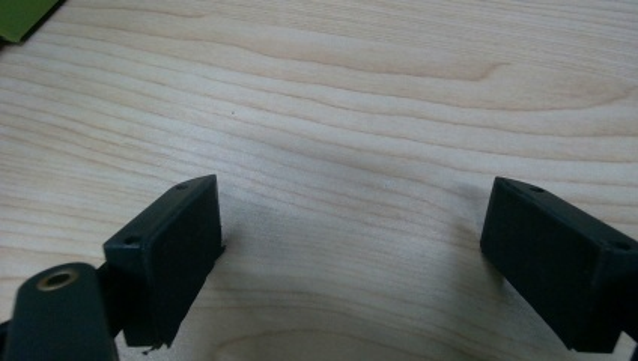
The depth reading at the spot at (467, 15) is 0.150 metres.
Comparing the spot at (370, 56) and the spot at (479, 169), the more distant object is the spot at (370, 56).
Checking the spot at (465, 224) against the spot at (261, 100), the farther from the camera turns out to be the spot at (261, 100).
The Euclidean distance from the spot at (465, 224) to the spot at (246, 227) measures 0.069 metres.
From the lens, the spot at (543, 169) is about 0.112 metres away.
